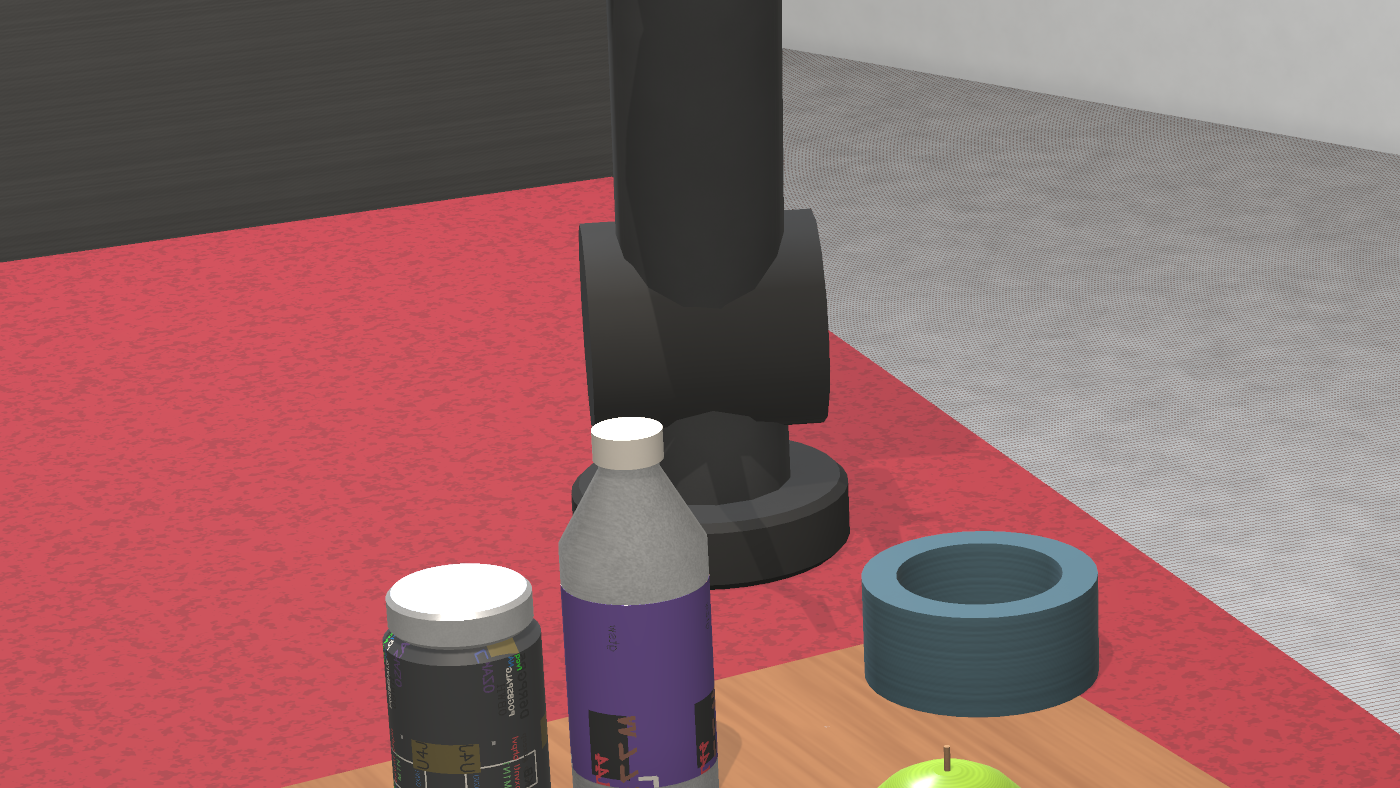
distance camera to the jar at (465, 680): 4.7 feet
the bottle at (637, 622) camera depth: 5.0 feet
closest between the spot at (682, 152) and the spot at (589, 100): The spot at (682, 152)
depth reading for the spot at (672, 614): 5.0 feet
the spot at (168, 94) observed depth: 7.9 feet
